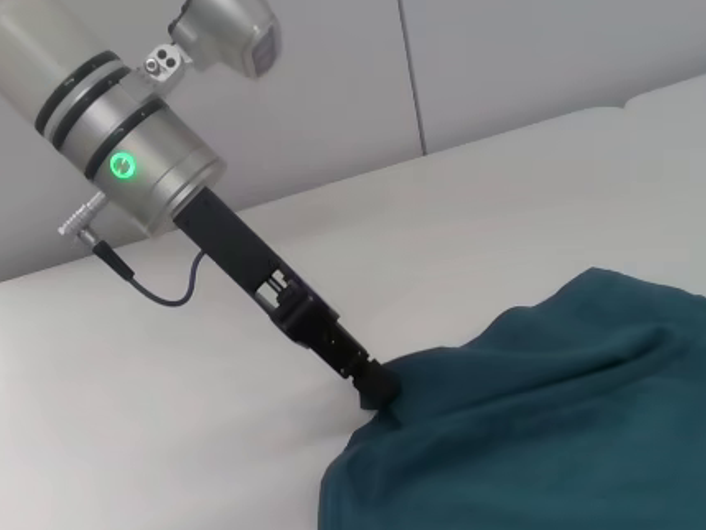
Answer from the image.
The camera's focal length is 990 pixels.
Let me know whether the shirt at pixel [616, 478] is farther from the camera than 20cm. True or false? True
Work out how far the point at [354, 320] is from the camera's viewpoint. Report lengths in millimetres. 645mm
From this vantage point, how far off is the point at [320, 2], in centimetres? 81cm
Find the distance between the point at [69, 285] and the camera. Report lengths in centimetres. 78cm
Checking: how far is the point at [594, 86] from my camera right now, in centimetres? 92cm
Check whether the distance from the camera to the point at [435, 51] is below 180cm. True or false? True
